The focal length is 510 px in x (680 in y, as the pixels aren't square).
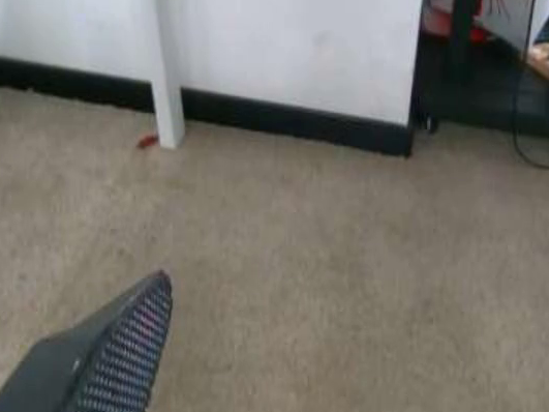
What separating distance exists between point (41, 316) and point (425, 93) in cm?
68.9

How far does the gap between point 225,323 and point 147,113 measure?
1.526ft

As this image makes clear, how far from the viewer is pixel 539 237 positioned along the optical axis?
2.534ft

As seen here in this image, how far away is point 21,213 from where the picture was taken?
814 millimetres

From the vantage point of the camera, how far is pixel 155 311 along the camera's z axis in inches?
4.62

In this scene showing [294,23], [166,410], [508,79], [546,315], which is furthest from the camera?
[508,79]

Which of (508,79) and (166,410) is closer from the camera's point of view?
(166,410)

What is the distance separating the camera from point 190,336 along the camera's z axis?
64.6cm

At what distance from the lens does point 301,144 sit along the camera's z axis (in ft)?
3.10

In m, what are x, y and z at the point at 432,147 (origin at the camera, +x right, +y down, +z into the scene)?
(0.309, -0.084, 0.947)

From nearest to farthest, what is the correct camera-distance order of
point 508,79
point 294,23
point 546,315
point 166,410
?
point 166,410, point 546,315, point 294,23, point 508,79

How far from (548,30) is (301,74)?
61.2 centimetres

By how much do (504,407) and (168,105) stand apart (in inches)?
25.52

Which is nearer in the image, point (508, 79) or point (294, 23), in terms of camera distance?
point (294, 23)

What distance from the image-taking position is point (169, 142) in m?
0.94

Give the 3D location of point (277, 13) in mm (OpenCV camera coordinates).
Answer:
(9, -245, 873)

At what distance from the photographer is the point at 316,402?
57.7 centimetres

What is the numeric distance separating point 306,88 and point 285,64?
0.05 metres

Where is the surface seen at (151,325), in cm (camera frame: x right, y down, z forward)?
(-2.7, 2.0, 11.5)

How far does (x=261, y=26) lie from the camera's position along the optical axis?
0.89 m

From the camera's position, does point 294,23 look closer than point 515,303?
No

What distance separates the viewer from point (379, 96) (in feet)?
2.93

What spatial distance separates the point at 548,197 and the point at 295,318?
0.51 metres
